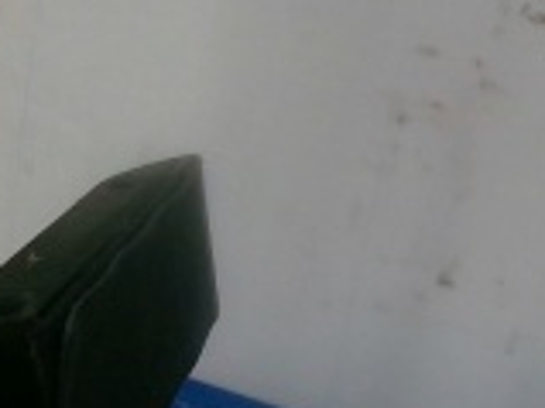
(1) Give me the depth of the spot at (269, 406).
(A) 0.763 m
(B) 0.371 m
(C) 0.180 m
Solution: B
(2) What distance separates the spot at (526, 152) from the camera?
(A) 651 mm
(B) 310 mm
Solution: B
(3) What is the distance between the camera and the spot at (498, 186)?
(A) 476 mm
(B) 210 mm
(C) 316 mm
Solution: C
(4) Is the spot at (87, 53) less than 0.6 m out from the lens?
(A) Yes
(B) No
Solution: A
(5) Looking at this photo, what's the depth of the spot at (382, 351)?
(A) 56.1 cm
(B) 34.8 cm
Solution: B
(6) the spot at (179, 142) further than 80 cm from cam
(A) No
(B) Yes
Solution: A
